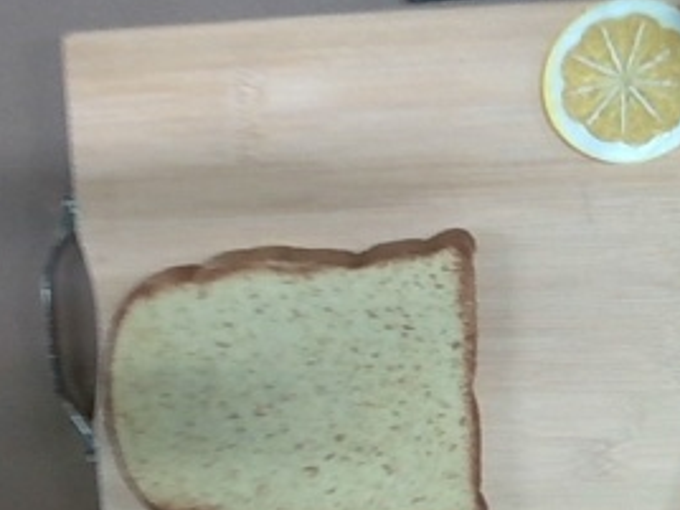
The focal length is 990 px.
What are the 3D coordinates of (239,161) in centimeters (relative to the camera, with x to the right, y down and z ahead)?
(-3.9, -3.6, 37.4)

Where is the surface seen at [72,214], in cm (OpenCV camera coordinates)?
(-10.6, -1.6, 38.0)

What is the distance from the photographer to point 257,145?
373mm

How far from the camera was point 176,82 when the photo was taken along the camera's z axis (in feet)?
1.20

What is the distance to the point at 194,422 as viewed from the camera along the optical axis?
38.0 cm

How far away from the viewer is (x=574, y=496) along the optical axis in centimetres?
40.8

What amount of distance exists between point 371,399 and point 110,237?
11.9 centimetres

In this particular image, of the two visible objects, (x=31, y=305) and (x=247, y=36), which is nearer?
(x=247, y=36)

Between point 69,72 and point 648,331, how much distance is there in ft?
0.79

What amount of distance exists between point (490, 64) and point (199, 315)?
0.14 meters

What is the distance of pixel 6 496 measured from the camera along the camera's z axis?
41.4 cm

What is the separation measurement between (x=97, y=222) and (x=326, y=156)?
93 millimetres

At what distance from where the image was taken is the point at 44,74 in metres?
0.37

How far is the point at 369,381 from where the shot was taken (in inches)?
14.88

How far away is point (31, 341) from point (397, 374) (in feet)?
0.49

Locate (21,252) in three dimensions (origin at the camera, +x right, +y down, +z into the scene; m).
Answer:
(-0.131, -0.001, 0.389)

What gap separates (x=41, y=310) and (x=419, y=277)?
15.4cm

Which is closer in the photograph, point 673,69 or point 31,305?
point 673,69

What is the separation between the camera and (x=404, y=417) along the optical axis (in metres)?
0.38

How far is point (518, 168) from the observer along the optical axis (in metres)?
0.38
